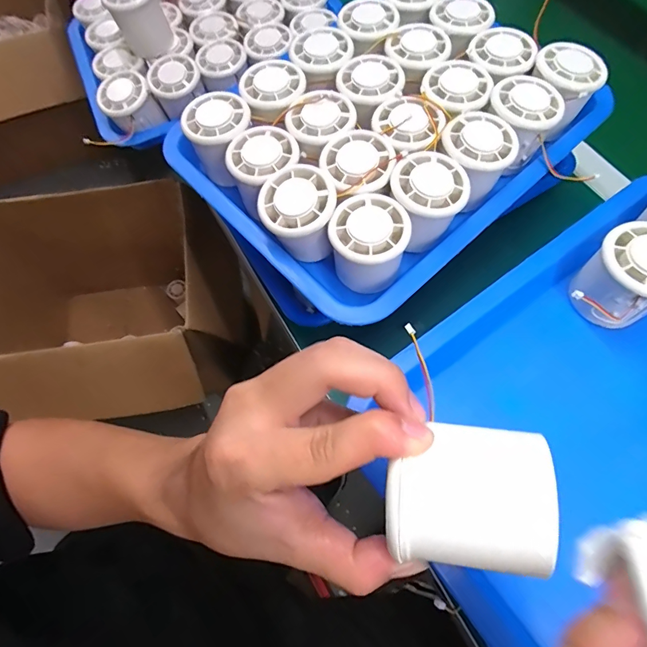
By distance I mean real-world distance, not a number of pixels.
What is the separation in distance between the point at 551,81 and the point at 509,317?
19.9 centimetres

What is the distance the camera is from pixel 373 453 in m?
0.152

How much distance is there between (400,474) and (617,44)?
1.318 meters

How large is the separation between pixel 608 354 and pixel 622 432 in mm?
56

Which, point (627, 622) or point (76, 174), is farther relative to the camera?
point (76, 174)

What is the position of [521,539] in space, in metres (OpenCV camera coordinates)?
(0.067, 0.073, 0.140)

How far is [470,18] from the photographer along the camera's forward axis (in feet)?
1.220

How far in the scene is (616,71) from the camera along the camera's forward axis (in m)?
1.044

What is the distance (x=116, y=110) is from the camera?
441 mm

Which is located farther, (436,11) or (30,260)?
(30,260)

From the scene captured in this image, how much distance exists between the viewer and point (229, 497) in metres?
0.168

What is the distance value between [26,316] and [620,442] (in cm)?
120.2

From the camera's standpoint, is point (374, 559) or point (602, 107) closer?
point (374, 559)

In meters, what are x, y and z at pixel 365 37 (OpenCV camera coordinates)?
(0.038, -0.258, 0.373)

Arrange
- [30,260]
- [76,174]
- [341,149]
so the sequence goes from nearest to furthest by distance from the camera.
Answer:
[341,149] < [30,260] < [76,174]

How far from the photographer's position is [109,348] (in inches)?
28.55

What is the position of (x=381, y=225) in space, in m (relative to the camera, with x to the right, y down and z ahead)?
(0.040, -0.068, 0.287)

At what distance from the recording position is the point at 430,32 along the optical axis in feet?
1.209

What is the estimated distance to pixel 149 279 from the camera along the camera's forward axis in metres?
1.193

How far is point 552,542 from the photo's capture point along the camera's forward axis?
137 mm

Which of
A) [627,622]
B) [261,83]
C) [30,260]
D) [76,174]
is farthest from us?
[76,174]

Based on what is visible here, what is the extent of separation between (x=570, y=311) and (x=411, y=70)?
0.240 m

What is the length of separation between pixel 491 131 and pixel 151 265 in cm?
101.1
